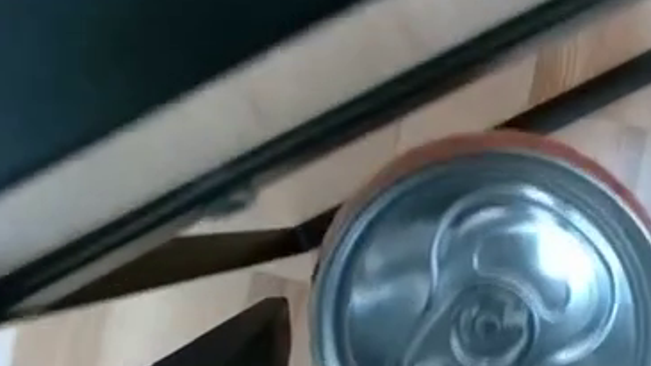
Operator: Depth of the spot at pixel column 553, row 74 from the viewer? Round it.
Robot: From the lens, the spot at pixel column 553, row 74 is about 20 centimetres away.
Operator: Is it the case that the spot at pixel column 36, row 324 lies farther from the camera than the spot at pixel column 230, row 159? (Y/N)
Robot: Y
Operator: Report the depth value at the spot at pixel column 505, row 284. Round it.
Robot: The picture puts the spot at pixel column 505, row 284 at a depth of 8 centimetres.
